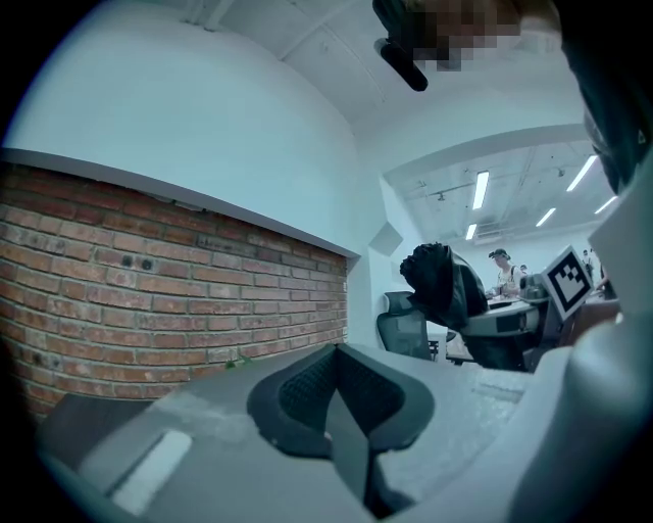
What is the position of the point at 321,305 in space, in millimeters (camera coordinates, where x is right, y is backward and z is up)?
(-49, -855, -240)

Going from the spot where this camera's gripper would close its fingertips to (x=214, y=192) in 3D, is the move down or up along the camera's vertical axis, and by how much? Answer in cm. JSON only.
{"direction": "up", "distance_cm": 27.7}

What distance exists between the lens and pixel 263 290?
0.614 meters

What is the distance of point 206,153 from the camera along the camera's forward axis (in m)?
0.360

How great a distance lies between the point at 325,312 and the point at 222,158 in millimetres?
867

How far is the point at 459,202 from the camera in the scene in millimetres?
2611

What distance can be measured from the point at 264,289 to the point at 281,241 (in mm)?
243

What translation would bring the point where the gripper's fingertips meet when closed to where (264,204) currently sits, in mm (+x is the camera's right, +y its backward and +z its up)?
(-253, -415, 274)

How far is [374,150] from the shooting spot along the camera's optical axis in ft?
3.932

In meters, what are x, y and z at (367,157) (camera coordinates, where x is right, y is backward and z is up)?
(0.347, -1.237, 0.987)

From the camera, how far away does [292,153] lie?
0.665m

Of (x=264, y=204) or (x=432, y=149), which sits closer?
(x=264, y=204)

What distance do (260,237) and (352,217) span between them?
2.054 feet

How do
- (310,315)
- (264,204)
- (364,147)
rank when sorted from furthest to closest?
1. (364,147)
2. (310,315)
3. (264,204)

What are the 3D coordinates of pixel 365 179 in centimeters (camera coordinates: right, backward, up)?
(28.2, -112.0, 67.8)

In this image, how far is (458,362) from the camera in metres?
0.754

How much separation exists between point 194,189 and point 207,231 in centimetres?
17.3

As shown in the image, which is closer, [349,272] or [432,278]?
[432,278]

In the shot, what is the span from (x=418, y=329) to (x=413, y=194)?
2.593 metres

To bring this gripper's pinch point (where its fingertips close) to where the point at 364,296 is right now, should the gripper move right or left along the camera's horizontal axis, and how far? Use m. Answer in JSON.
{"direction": "right", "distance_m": 0.214}

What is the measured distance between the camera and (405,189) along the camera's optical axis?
8.153 ft

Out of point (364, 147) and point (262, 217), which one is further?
point (364, 147)

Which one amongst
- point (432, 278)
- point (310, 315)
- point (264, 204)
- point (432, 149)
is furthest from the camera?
point (432, 149)

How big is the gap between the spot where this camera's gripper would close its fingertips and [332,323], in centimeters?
83.9

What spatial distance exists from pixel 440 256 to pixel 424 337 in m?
1.109

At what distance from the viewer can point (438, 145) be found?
851 mm

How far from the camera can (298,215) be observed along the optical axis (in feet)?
2.125
